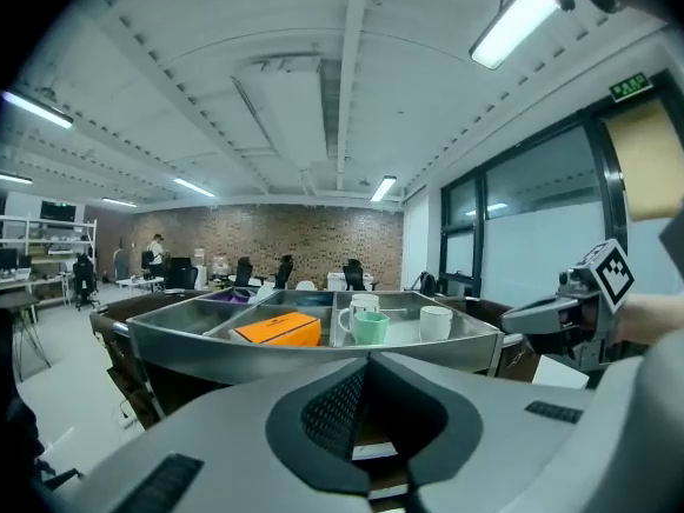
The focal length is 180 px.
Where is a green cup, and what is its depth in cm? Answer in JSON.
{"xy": [370, 328], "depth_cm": 33.4}
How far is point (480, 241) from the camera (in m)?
2.322
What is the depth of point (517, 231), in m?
1.743
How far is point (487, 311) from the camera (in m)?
0.681
